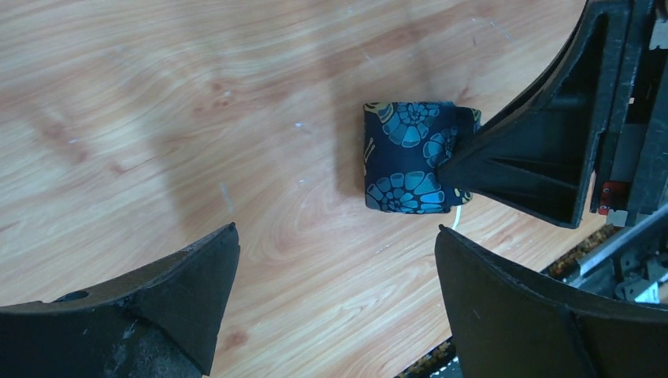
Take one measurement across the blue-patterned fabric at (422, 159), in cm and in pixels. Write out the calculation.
Real span ~ 6.9 cm
Edge pixels: (422, 102), (422, 213)
Span in pixels = 213 - 102 = 111 px
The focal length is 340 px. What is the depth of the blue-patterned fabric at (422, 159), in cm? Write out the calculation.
Distance = focal length * real span / span in pixels = 340 * 6.9 / 111 = 21.1 cm
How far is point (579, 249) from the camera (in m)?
0.38
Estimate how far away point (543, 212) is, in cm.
17.4
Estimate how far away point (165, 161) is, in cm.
21.4
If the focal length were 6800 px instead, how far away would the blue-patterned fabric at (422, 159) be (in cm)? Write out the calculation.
Distance = focal length * real span / span in pixels = 6800 * 6.9 / 111 = 422.7 cm
